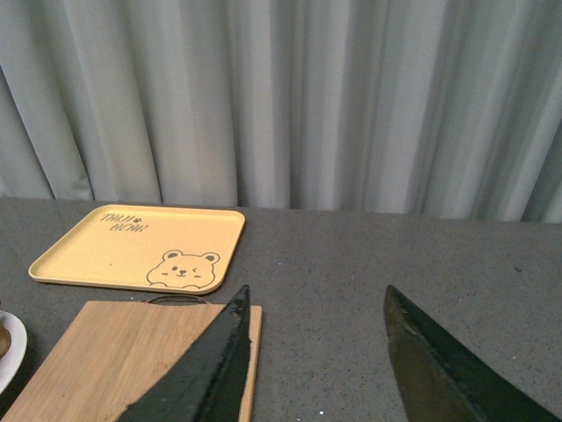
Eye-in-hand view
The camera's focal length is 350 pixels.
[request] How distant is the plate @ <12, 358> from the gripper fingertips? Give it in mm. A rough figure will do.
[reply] 441 millimetres.
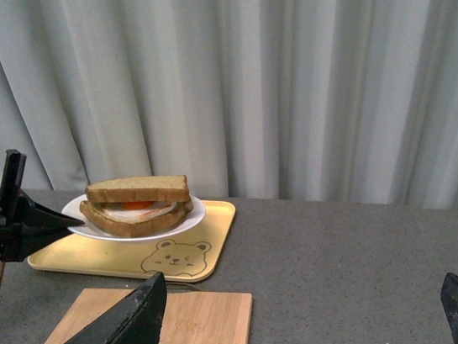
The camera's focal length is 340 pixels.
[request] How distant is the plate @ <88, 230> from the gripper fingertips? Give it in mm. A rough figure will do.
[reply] 432 millimetres.
